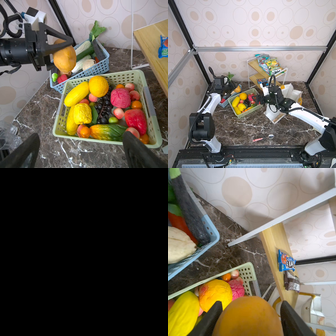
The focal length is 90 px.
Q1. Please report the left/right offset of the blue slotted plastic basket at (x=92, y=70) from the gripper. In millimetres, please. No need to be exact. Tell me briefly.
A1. 57 millimetres right or so.

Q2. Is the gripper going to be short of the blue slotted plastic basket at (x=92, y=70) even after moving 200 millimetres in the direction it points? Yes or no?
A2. yes

